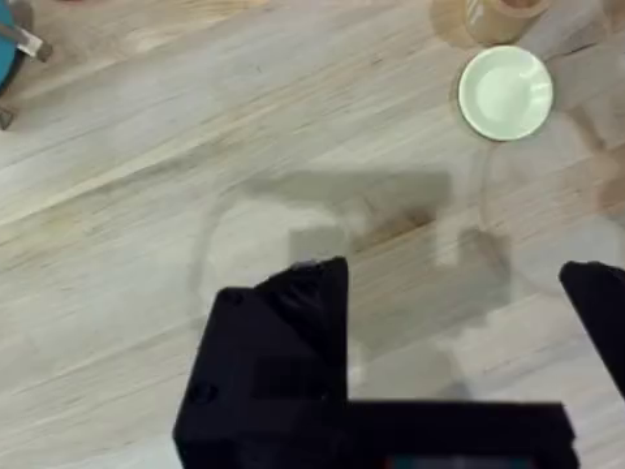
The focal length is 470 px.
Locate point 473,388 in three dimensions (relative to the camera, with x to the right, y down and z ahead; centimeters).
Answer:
(14.1, 13.5, 40.5)

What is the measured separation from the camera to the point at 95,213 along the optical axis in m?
0.423

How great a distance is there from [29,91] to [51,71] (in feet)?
0.085

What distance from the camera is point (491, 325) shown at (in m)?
0.403

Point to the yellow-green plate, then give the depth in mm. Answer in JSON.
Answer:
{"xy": [507, 93], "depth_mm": 394}

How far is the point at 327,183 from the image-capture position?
0.411 metres

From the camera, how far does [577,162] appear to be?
0.397 meters

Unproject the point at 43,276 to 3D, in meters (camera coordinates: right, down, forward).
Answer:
(-0.230, 0.036, 0.427)

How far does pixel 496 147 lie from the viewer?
15.78 inches

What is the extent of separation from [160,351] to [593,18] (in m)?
0.472

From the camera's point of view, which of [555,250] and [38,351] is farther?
[38,351]

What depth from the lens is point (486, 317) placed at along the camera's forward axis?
0.403 meters

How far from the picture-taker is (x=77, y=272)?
42.5 cm

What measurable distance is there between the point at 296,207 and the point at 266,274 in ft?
0.207

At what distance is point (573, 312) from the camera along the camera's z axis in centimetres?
39.8

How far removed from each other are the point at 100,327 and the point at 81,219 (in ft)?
0.310

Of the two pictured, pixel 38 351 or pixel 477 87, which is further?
pixel 38 351
